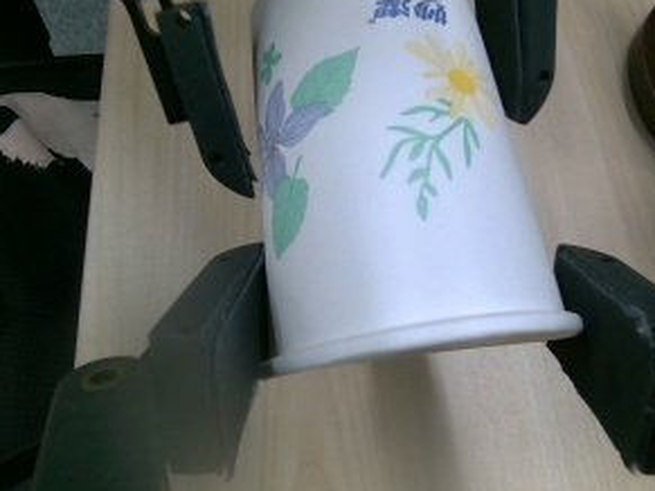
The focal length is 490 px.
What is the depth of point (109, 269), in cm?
16.2
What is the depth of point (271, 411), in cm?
15.0
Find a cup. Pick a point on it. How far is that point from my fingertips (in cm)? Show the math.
Where the fingertips would meet: at (406, 275), depth ≈ 11.2 cm
Cup: at (410, 262), depth ≈ 6.0 cm
Ahead = object depth − fingertip depth = 6.0 − 11.2 = -5.2 cm
Right of the fingertips ≈ -0.4 cm
Down from the fingertips ≈ -0.5 cm
Distance = √(ahead² + right² + down²) = √((-5.2)² + (-0.4)² + (-0.5)²) = 5.2 cm
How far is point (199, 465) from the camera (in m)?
0.063
